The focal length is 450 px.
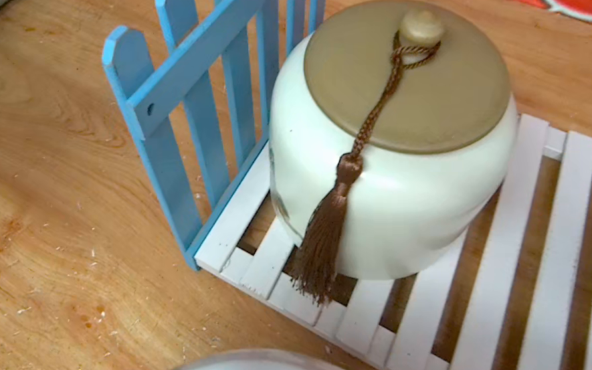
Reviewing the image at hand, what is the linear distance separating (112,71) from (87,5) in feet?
1.08

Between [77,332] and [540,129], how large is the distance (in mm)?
351

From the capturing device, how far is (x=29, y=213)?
31.1 cm

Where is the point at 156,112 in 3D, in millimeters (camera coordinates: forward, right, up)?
(191, -62, 30)

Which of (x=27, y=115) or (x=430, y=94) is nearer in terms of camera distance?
(x=430, y=94)

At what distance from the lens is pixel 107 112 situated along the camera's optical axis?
1.190 feet

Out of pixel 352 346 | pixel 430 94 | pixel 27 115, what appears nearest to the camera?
pixel 430 94

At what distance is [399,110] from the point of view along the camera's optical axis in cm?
20.8

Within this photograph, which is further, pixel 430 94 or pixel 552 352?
pixel 552 352

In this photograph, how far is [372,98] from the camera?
21.1cm

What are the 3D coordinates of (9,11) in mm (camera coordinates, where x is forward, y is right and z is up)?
(424, -293, 165)

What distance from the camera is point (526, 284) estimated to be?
30.4 cm

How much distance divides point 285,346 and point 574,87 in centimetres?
31.7

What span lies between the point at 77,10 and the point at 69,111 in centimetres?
12.7

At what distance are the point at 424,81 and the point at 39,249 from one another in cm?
26.8

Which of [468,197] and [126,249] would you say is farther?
[126,249]

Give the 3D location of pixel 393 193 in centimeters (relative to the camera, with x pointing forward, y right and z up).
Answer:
(21.0, 4.3, -0.3)

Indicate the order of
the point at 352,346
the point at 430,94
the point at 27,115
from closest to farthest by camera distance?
the point at 430,94 < the point at 352,346 < the point at 27,115

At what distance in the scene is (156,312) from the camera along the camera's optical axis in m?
0.28

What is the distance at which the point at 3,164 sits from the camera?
0.33 m

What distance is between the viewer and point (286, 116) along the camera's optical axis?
0.22 m

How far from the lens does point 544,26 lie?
1.453 feet

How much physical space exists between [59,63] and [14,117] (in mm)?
64
